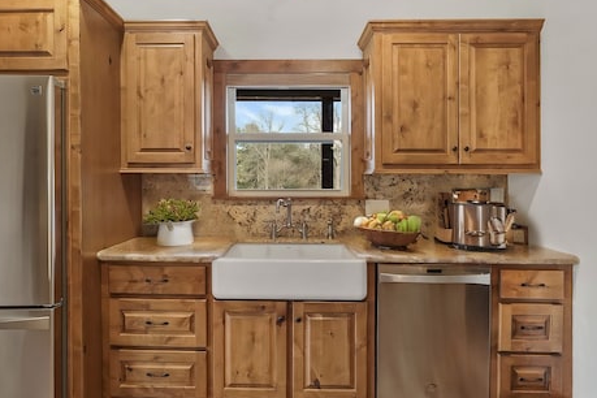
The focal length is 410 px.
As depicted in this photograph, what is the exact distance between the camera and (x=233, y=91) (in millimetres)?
2948

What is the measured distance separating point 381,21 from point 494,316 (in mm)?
1823

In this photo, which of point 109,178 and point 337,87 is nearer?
point 109,178

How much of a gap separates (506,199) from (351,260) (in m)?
1.39

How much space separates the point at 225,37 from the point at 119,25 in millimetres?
723

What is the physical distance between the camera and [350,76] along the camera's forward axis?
291 cm

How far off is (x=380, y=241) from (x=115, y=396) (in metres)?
1.75

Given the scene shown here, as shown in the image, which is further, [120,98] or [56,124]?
[120,98]

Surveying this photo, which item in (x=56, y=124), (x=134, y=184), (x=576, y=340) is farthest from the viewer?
(x=134, y=184)

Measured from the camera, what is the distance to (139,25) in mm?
2481

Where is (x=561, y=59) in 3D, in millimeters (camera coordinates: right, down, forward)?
(1492, -798, 2407)

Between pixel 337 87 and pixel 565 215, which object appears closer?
pixel 565 215

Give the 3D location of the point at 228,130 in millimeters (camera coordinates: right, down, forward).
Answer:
(-515, -497, 2946)

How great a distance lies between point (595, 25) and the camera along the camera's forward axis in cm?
215

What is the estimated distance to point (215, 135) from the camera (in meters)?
2.89

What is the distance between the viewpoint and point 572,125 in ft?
7.60

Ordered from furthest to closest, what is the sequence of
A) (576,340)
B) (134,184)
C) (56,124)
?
1. (134,184)
2. (576,340)
3. (56,124)

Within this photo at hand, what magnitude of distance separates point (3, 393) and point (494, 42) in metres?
3.29

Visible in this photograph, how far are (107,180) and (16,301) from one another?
30.7 inches

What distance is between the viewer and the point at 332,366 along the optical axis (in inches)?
89.1

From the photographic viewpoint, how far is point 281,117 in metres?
2.98

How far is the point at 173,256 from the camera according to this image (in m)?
2.21

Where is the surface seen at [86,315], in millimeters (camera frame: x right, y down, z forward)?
(-1096, 600, 2059)
